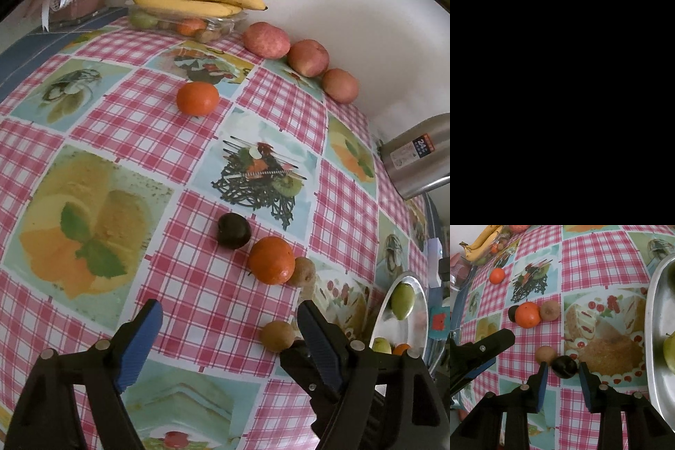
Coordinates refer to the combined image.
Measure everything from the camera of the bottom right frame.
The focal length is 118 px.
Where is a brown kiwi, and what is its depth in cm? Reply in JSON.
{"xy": [545, 354], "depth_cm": 12.3}
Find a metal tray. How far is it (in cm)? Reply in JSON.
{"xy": [649, 337], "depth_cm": 7.5}
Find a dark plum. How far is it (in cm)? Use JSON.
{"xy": [564, 366], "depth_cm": 11.3}
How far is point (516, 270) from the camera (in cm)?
20.3
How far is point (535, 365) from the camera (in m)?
0.15
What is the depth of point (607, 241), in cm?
13.1
